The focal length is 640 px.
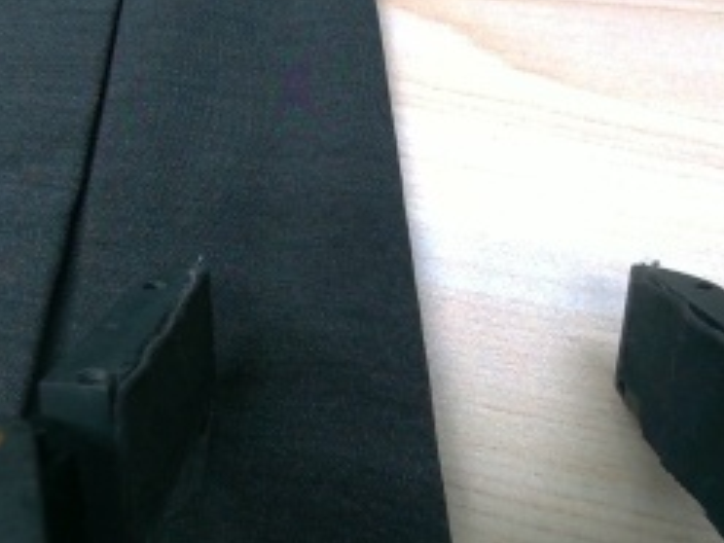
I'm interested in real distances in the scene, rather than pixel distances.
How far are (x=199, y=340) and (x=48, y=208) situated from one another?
0.059m

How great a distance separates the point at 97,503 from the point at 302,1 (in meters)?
0.118

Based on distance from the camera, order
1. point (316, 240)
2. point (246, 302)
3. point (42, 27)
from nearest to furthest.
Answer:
point (246, 302) < point (316, 240) < point (42, 27)

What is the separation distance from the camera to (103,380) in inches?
2.51

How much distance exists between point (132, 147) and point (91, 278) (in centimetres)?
3.0

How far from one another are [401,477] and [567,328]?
0.045 metres

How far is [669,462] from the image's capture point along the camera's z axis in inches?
3.17

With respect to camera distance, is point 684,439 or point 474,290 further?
point 474,290

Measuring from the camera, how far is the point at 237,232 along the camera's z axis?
121mm

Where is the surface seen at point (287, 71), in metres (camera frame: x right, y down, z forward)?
(-0.016, -0.043, 0.136)

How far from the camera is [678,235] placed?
0.389ft

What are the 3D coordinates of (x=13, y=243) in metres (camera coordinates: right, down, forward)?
(-0.067, -0.005, 0.122)

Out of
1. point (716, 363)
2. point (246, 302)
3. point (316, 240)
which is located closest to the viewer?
point (716, 363)

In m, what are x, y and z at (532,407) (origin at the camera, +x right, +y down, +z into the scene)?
(0.029, 0.023, 0.108)

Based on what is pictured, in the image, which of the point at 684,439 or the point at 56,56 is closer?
the point at 684,439

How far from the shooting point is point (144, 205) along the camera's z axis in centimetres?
12.4

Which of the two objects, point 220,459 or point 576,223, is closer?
point 220,459

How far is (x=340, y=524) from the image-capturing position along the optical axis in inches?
3.27

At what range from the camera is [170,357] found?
0.250ft

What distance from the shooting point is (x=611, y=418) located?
0.347ft

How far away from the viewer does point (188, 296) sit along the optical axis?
0.084m

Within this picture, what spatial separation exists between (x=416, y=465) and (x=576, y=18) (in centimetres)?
10.8

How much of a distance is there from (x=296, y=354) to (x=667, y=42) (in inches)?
4.24
